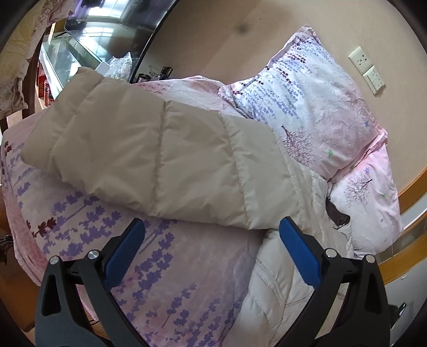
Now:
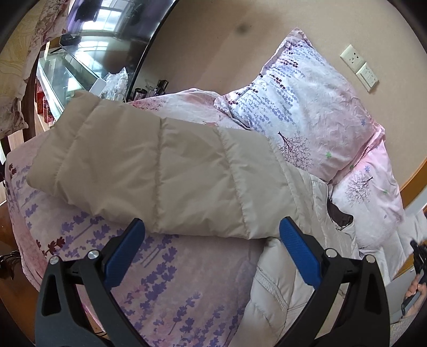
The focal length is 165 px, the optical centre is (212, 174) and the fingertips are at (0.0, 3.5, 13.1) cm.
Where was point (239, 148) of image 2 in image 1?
[243, 136]
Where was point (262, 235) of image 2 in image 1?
[263, 225]
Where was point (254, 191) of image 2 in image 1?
[257, 180]
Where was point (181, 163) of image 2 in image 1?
[184, 146]
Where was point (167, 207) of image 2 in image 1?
[167, 189]
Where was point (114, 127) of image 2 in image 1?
[116, 104]
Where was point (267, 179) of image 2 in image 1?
[269, 169]
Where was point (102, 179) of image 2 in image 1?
[100, 156]
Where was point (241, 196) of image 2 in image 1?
[243, 184]
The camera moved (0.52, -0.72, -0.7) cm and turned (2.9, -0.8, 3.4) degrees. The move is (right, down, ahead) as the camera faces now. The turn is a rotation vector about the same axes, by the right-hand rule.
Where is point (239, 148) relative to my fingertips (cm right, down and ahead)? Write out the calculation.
In image 1: (243, 136)
Lens distortion: small
Without the rotation = (243, 136) rotated by (-2.9, 0.8, -3.4) degrees = (243, 143)
Shift in y = 143 − 148 = -5 px, too small to triangulate
Depth ≈ 24.1 cm
Right of the camera = (x − centre x) × depth ÷ focal length = (239 − 212) × 24.1 ÷ 165 = 3.9 cm
Down from the camera = (y − centre y) × depth ÷ focal length = (148 − 174) × 24.1 ÷ 165 = -3.8 cm
Offset = (right, down, depth) − fingertips = (3.9, -3.8, 24.1) − (0.0, 3.5, 13.1) = (3.9, -7.3, 11.0) cm
Would the fingertips close on that exact spot? no
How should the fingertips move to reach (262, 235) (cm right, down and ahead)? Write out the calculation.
In image 1: (263, 225)
Lens distortion: small
Without the rotation = (263, 225) rotated by (-2.9, 0.8, -3.4) degrees = (270, 231)
Shift in x = 270 − 262 = 8 px, too small to triangulate
Depth ≈ 17.3 cm
Right of the camera ≈ 5.6 cm
Down from the camera ≈ 6.8 cm
Offset = (right, down, depth) − fingertips = (5.6, 6.8, 17.3) − (0.0, 3.5, 13.1) = (5.6, 3.3, 4.2) cm
Would the fingertips close on that exact spot? no
